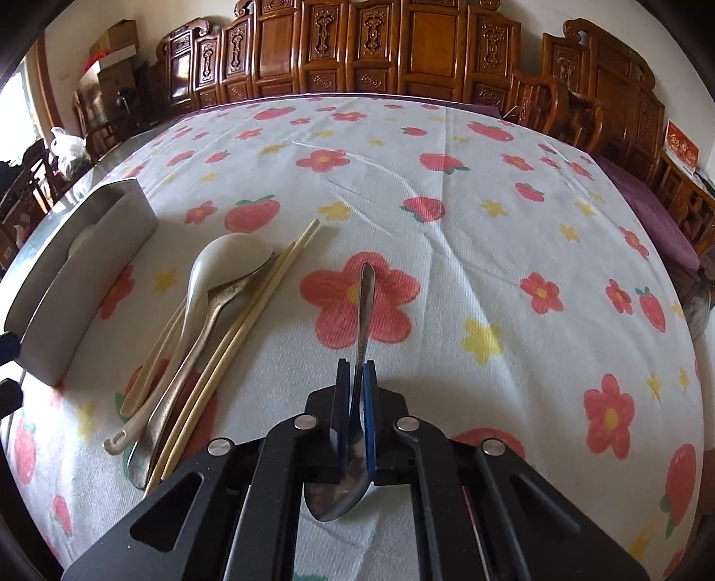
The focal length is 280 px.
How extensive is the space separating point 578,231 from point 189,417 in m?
0.335

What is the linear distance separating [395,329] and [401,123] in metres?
0.333

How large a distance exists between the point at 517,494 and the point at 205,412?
138mm

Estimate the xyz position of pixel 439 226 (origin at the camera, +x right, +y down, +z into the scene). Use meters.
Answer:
(0.062, -0.056, 0.192)

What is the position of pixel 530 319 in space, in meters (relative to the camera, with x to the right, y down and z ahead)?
(0.106, 0.011, 0.143)

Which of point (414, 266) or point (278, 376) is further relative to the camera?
point (414, 266)

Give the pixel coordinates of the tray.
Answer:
[90, 250]

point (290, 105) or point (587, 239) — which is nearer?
point (587, 239)

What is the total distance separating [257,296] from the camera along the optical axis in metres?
0.155

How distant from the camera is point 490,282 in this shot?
6.32 inches

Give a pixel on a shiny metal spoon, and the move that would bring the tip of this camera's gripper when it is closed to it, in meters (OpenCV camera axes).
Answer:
(365, 305), offset (0.004, -0.035, 0.021)

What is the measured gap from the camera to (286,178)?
241 mm

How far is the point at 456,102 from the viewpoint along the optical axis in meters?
0.804

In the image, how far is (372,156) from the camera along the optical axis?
26.3 centimetres

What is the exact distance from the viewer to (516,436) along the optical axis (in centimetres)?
10.6

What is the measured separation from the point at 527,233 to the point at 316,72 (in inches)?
47.65

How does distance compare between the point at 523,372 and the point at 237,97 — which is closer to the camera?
the point at 523,372

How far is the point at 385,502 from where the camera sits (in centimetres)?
9.4

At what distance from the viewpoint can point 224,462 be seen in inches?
2.33
